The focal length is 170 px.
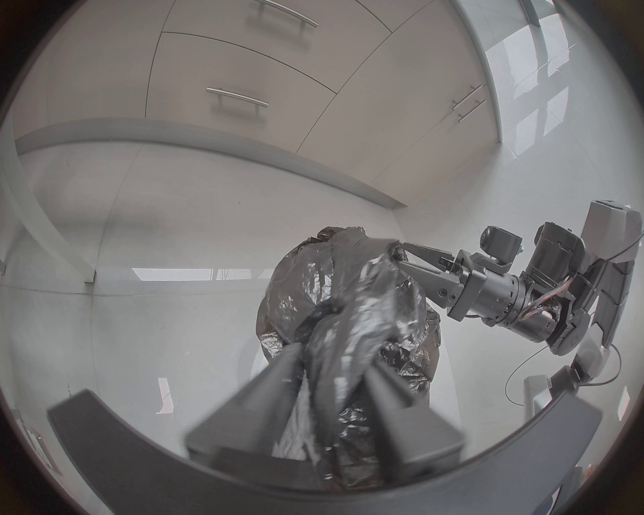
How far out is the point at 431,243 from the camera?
0.89 metres

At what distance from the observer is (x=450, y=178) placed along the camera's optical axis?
2.525 ft

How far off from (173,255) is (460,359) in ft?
4.11

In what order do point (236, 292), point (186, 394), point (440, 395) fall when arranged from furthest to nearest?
1. point (440, 395)
2. point (236, 292)
3. point (186, 394)

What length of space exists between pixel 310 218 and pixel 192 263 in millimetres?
385

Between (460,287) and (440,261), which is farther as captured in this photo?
(440,261)

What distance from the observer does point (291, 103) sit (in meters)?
0.35

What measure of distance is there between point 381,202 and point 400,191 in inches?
6.61

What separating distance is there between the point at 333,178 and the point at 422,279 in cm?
67.4

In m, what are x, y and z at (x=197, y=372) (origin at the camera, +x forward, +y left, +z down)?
(0.233, 0.218, 0.201)

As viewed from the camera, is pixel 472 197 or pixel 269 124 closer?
pixel 269 124

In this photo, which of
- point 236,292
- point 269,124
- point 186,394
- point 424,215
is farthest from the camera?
point 424,215

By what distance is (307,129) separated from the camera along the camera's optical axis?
437 mm

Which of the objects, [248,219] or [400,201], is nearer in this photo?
[248,219]

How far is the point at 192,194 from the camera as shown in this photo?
1.193 feet

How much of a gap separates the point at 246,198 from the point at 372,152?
47.2 centimetres

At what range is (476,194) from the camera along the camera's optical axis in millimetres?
668

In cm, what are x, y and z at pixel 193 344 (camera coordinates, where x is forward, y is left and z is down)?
(25.1, 23.1, 15.6)

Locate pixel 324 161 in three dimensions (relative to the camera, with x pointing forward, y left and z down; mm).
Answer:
(569, -11, -342)

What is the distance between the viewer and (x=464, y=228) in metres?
0.73

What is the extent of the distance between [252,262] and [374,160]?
576 mm

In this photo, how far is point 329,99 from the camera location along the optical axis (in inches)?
14.24

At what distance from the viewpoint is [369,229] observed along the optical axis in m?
0.79
